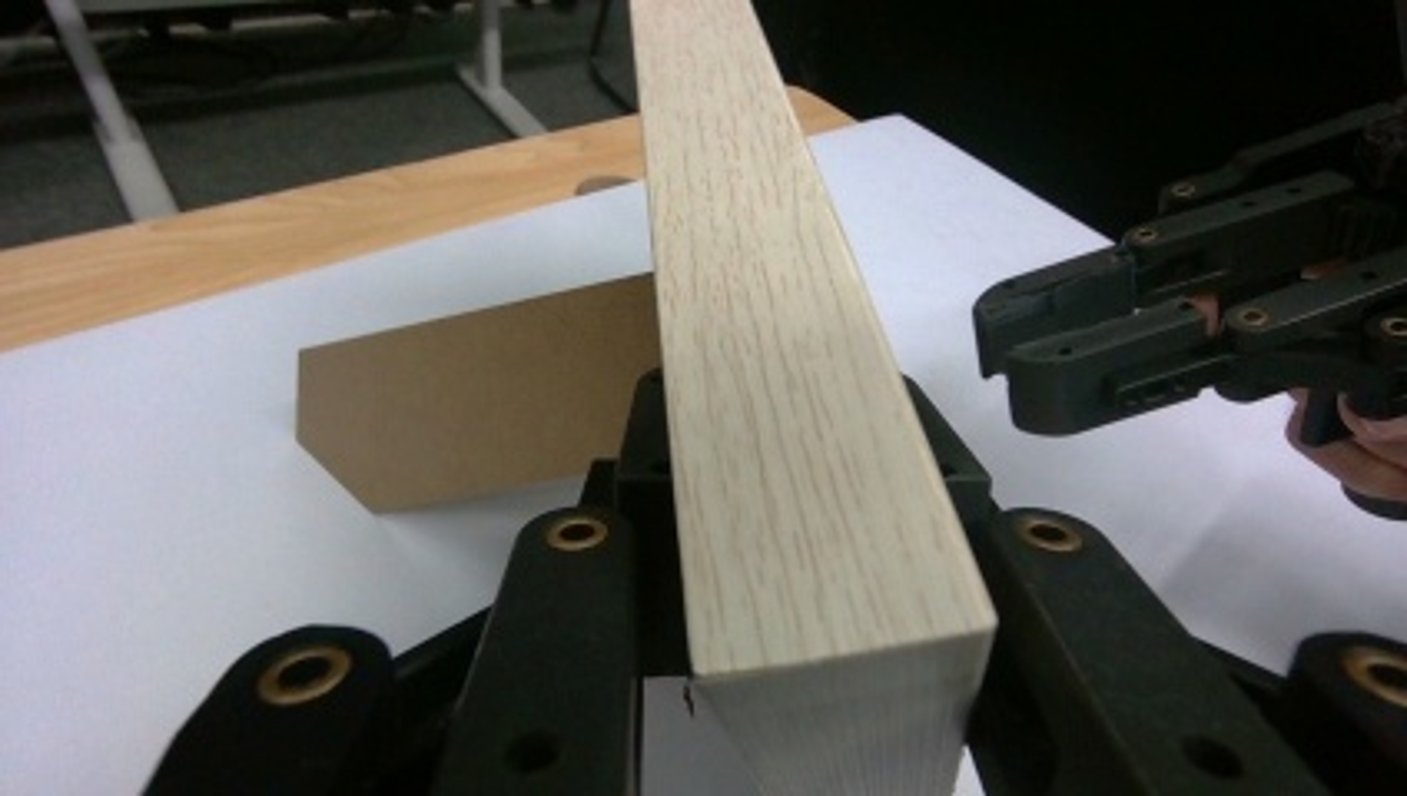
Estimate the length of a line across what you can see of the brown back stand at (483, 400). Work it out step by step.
Real span ≈ 6.1 cm
Edges: (464, 312), (504, 490)
Span in the image = √((504 − 464)² + (490 − 312)²) = 182 px
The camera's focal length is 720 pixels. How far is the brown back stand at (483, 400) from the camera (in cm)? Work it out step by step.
Depth = focal length × real span / span in the image = 720 × 6.1 / 182 = 24.1 cm
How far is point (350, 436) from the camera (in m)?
0.246
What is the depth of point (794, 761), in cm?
7.4
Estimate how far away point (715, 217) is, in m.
0.102
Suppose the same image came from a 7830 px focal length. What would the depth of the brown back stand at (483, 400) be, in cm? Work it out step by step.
Depth = focal length × real span / span in the image = 7830 × 6.1 / 182 = 262.4 cm
